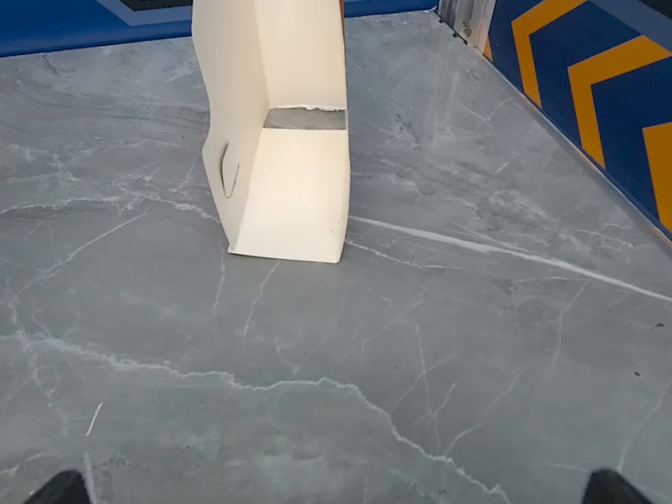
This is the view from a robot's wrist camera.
Is the point at x=651, y=165 further away from the camera than the point at x=364, y=200? (yes/no)
Yes.
What's the as-the-crow-flies distance from the point at x=214, y=164 to the point at x=83, y=215? Report lengths in mm.
89
Tell which is farther away: the point at x=258, y=130 or the point at x=227, y=433.
point at x=258, y=130
